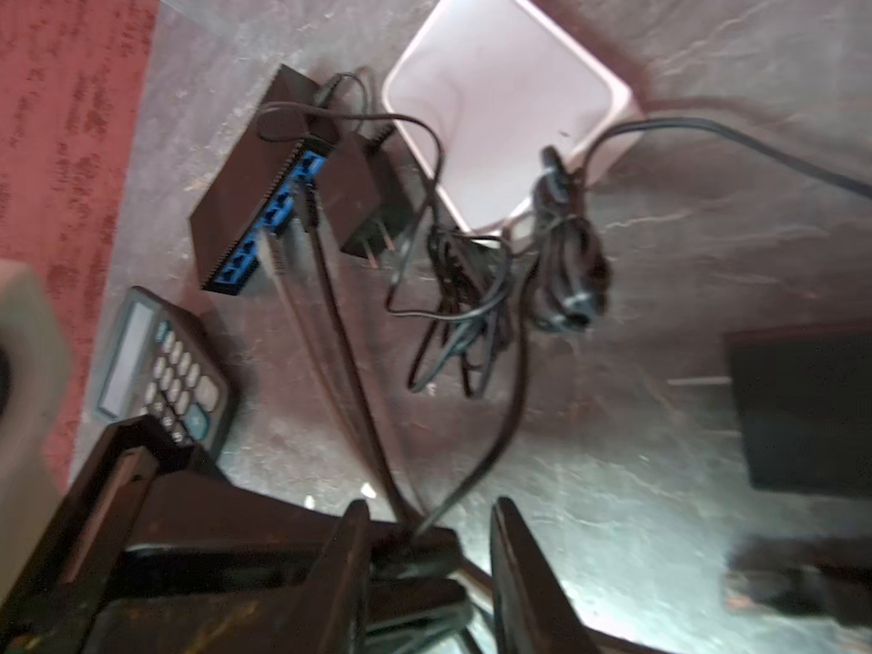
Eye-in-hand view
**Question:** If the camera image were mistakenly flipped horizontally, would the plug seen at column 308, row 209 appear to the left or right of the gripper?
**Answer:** right

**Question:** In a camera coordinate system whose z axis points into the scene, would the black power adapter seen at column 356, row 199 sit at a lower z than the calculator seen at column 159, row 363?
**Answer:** yes

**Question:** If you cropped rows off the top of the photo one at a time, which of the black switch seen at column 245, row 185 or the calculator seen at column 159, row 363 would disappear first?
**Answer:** the black switch

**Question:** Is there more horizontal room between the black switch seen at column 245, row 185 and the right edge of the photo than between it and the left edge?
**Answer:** yes

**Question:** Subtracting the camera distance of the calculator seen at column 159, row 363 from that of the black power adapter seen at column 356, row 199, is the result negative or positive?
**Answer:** negative

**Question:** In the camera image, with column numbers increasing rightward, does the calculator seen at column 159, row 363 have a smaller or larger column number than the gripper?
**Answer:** smaller

